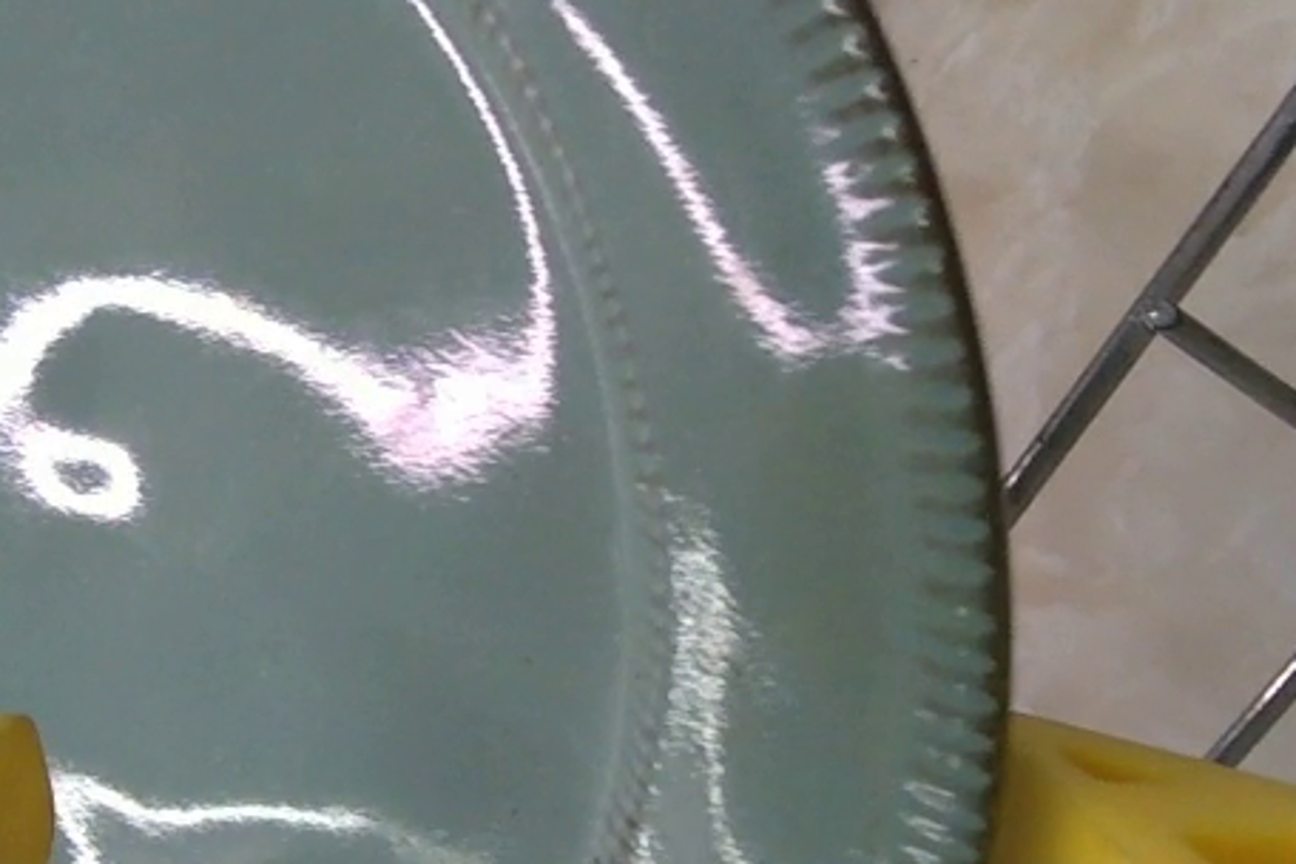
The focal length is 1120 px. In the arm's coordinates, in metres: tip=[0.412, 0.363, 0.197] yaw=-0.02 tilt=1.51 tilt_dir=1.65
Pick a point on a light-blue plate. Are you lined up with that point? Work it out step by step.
Light-blue plate: pixel (288, 208)
Where the gripper would land if it went straight down: (635, 827)
Gap right in the picture ≈ 0.008 m (as if seen from straight overhead; perspective puts the point's pixel left of the landing spot)
Gap up in the picture ≈ 0.056 m
Picture right, in the arm's axes = (cos(yaw), sin(yaw)) = (cos(-0.02), sin(-0.02)) = (1.000, -0.020)
Picture up, in the arm's axes = (-sin(yaw), cos(yaw)) = (0.020, 1.000)
Move = gap right × picture right + gap up × picture up = 0.008 × (1.000, -0.020) + 0.056 × (0.020, 1.000) = (0.009, 0.056) m
Target = tip + move = (0.412, 0.363) + (0.009, 0.056) = (0.421, 0.419) m
Length of the move = √(0.009² + 0.056²) = 0.057 m
Lined up (within 0.02 m)? 0.057 ≥ 0.02, so no
